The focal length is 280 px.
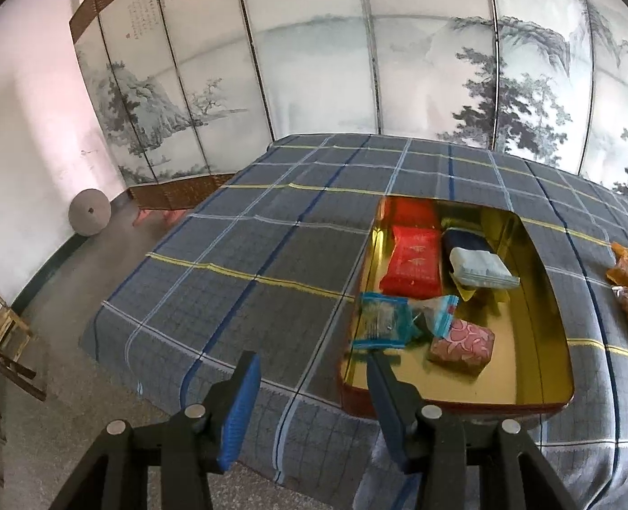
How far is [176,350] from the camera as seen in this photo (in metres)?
0.242

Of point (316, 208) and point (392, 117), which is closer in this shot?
point (316, 208)

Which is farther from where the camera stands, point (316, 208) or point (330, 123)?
point (330, 123)

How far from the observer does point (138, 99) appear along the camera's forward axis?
1250mm

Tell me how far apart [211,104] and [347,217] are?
4.083 feet

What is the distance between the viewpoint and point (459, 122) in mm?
909

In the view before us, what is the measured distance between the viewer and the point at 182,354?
0.781ft

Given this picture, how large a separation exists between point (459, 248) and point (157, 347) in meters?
0.327

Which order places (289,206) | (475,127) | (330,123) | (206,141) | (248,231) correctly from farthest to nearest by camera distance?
(206,141) > (330,123) > (475,127) > (289,206) > (248,231)

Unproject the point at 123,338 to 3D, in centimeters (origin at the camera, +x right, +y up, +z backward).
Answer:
(-22.8, -9.3, -26.1)

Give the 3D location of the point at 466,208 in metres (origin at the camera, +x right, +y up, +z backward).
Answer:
(0.180, 0.060, -0.291)

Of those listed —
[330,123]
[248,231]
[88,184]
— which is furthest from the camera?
[88,184]

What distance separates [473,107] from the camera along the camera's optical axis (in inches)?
33.15

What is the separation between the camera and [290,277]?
0.302 meters

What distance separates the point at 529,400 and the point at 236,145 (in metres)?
1.501

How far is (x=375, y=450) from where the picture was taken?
0.503ft

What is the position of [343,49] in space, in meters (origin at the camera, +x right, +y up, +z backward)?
(0.116, 0.843, -0.892)

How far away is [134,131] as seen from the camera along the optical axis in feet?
4.685

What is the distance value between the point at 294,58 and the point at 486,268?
1.156 meters

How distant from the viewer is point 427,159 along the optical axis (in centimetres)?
52.6

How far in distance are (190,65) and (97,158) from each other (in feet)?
5.955

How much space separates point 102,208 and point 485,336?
295.3 centimetres

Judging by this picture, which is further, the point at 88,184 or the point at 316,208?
the point at 88,184
